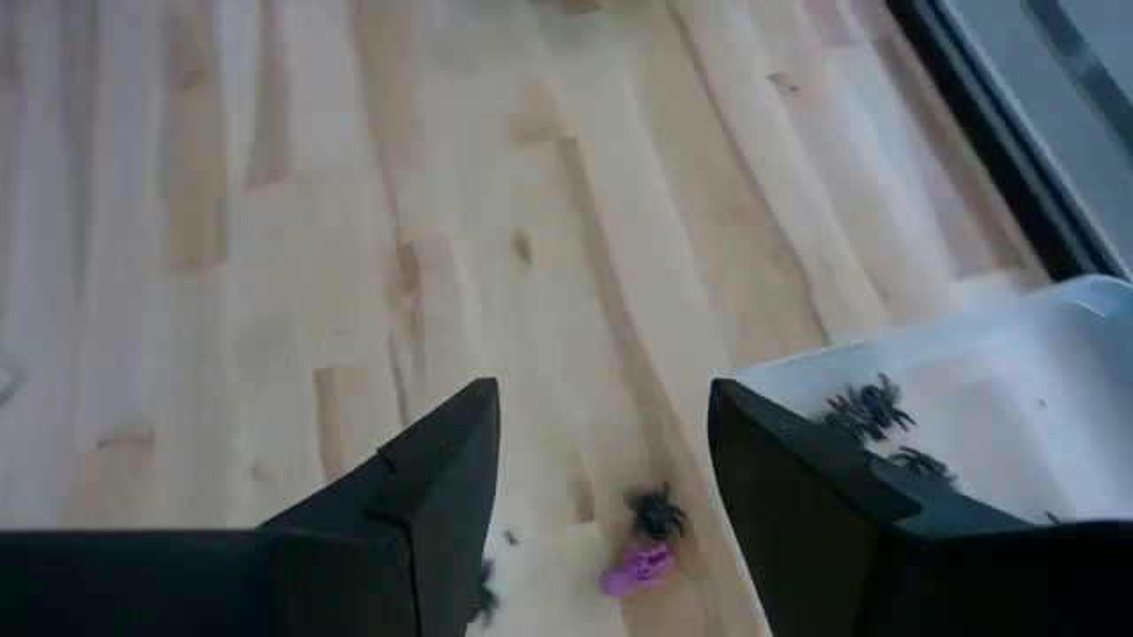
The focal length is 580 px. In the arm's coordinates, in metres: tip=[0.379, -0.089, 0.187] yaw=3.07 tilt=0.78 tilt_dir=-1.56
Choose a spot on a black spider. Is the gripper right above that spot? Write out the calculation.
Black spider: at (659, 515)
Going straight down, the gripper lands at: (612, 508)
Offset right in the picture ≈ 0.023 m
Offset up in the picture ≈ -0.003 m
Picture right, in the arm's axes = (cos(yaw), sin(yaw)) = (cos(3.07), sin(3.07)) = (-0.997, 0.072)
Picture up, in the arm's axes = (-sin(yaw), cos(yaw)) = (-0.072, -0.997)
Move = offset right × picture right + offset up × picture up = 0.023 × (-0.997, 0.072) + (-0.003) × (-0.072, -0.997) = (-0.023, 0.005) m
Target = tip + move = (0.379, -0.089) + (-0.023, 0.005) = (0.356, -0.084) m
Length of the move = √((-0.023)² + 0.005²) = 0.024 m
Lined up (within 0.02 m)? 0.024 ≥ 0.02, so no
